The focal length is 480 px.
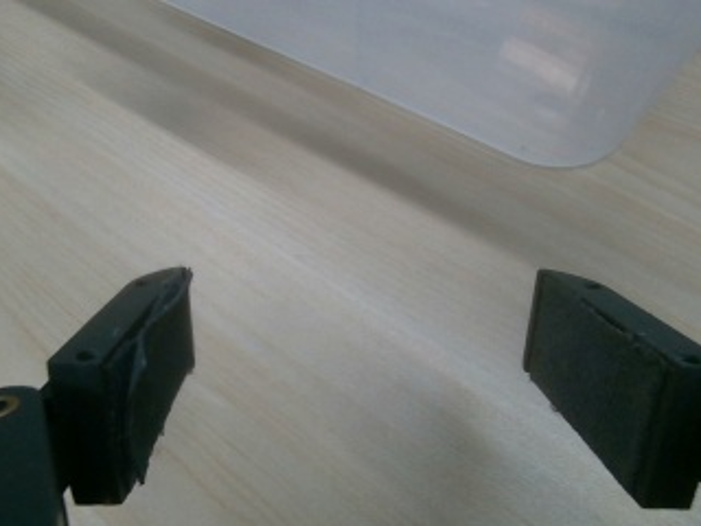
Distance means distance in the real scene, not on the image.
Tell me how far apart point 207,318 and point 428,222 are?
3.03 inches

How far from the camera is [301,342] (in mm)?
138

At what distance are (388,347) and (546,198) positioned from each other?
0.075 m

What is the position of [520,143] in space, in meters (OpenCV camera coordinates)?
(0.060, -0.043, 0.174)

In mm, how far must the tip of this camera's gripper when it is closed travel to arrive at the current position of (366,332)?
31

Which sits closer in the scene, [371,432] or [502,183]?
[371,432]

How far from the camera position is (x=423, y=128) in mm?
177

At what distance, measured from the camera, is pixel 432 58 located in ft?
0.642

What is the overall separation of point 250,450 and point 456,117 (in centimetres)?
13.5

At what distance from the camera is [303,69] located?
192mm

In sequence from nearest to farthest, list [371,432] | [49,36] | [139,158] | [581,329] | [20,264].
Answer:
[581,329] → [371,432] → [20,264] → [139,158] → [49,36]

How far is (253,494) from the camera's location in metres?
0.119

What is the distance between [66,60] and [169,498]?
184 millimetres

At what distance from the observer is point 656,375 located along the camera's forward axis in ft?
0.225

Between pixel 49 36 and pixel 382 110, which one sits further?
pixel 49 36

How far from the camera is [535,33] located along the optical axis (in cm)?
20.3

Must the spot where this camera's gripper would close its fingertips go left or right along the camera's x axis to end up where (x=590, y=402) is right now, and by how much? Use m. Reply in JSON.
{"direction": "right", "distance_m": 0.040}

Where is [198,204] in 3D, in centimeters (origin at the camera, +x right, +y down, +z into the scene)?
(-5.3, -2.0, 16.1)

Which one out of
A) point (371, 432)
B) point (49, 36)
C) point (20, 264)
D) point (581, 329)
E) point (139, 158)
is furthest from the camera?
point (49, 36)

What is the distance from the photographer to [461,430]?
5.03 inches

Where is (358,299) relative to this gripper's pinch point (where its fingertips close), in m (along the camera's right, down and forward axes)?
(0.002, 0.004, 0.032)

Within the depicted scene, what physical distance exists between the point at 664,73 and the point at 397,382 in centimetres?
16.2

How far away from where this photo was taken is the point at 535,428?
12.9 centimetres

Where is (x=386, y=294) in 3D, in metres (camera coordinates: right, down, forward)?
(0.011, 0.010, 0.146)

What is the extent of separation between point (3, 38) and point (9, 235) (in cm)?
11.2

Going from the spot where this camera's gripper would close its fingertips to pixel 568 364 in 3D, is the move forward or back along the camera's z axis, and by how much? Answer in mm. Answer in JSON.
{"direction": "back", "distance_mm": 25}

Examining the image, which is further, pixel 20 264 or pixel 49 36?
pixel 49 36
